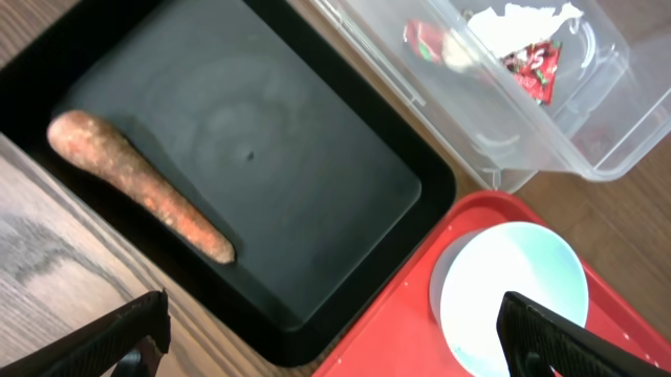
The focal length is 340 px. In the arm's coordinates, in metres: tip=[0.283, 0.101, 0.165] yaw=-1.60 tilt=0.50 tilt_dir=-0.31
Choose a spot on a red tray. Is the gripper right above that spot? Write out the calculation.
Red tray: at (392, 346)
Spot straight below the gripper: (301, 236)
Error right in the image ≈ 0.076 m
Error up in the image ≈ -0.092 m
Image right, in the arm's axes = (cos(yaw), sin(yaw)) = (cos(-1.60), sin(-1.60)) = (-0.029, -1.000)
Image up, in the arm's axes = (-sin(yaw), cos(yaw)) = (1.000, -0.029)
Move = error right × image right + error up × image up = 0.076 × (-0.029, -1.000) + (-0.092) × (1.000, -0.029) = (-0.094, -0.073) m
Target = tip + move = (0.283, 0.101) + (-0.094, -0.073) = (0.189, 0.028) m
Length of the move = √((-0.094)² + (-0.073)²) = 0.119 m
Lined up (within 0.02 m)? 0.119 ≥ 0.02, so no
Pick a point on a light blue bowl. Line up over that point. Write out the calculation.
Light blue bowl: at (516, 258)
Spot straight below the gripper: (301, 236)
Error right in the image ≈ 0.182 m
Error up in the image ≈ -0.020 m
Image right, in the arm's axes = (cos(yaw), sin(yaw)) = (cos(-1.60), sin(-1.60)) = (-0.029, -1.000)
Image up, in the arm's axes = (-sin(yaw), cos(yaw)) = (1.000, -0.029)
Move = error right × image right + error up × image up = 0.182 × (-0.029, -1.000) + (-0.020) × (1.000, -0.029) = (-0.025, -0.181) m
Target = tip + move = (0.283, 0.101) + (-0.025, -0.181) = (0.258, -0.080) m
Length of the move = √((-0.025)² + (-0.181)²) = 0.183 m
Lined up to begin with (within 0.02 m)? 0.183 ≥ 0.02, so no
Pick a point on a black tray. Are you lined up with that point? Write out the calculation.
Black tray: at (304, 167)
Spot straight below the gripper: (301, 236)
Error right in the image ≈ 0.001 m
Error up in the image ≈ 0.055 m
Image right, in the arm's axes = (cos(yaw), sin(yaw)) = (cos(-1.60), sin(-1.60)) = (-0.029, -1.000)
Image up, in the arm's axes = (-sin(yaw), cos(yaw)) = (1.000, -0.029)
Move = error right × image right + error up × image up = 0.001 × (-0.029, -1.000) + 0.055 × (1.000, -0.029) = (0.055, -0.003) m
Target = tip + move = (0.283, 0.101) + (0.055, -0.003) = (0.338, 0.098) m
Length of the move = √(0.055² + (-0.003)²) = 0.055 m
Lined up (within 0.02 m)? 0.055 ≥ 0.02, so no
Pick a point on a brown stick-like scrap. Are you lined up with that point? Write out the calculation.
Brown stick-like scrap: at (87, 141)
Spot straight below the gripper: (301, 236)
Error right in the image ≈ -0.139 m
Error up in the image ≈ 0.065 m
Image right, in the arm's axes = (cos(yaw), sin(yaw)) = (cos(-1.60), sin(-1.60)) = (-0.029, -1.000)
Image up, in the arm's axes = (-sin(yaw), cos(yaw)) = (1.000, -0.029)
Move = error right × image right + error up × image up = -0.139 × (-0.029, -1.000) + 0.065 × (1.000, -0.029) = (0.069, 0.137) m
Target = tip + move = (0.283, 0.101) + (0.069, 0.137) = (0.352, 0.238) m
Length of the move = √(0.069² + 0.137²) = 0.153 m
Lined up (within 0.02 m)? 0.153 ≥ 0.02, so no
